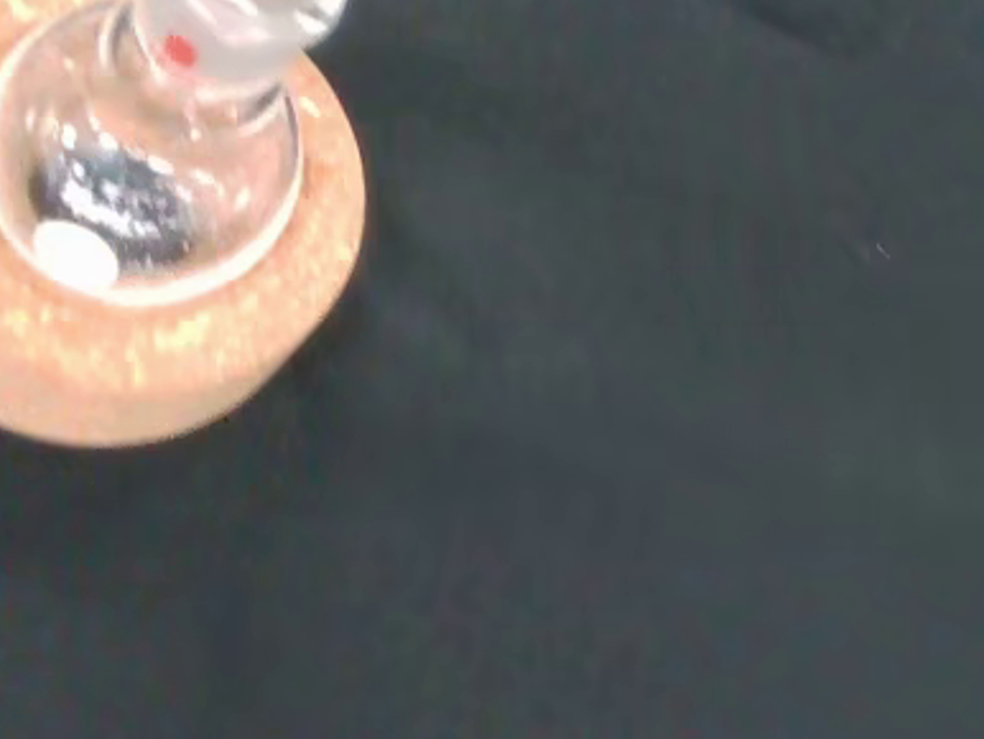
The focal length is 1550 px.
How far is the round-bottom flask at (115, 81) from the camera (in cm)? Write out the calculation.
True size ≈ 4.4 cm
Endpoints: (11, 54), (297, 129)
Size in the image = √((297 − 11)² + (129 − 54)²) = 296 px
Depth = focal length × true size / size in the image = 1550 × 4.4 / 296 = 23.0 cm
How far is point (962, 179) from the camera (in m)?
0.40
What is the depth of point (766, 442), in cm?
33.2
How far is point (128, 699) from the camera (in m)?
0.25
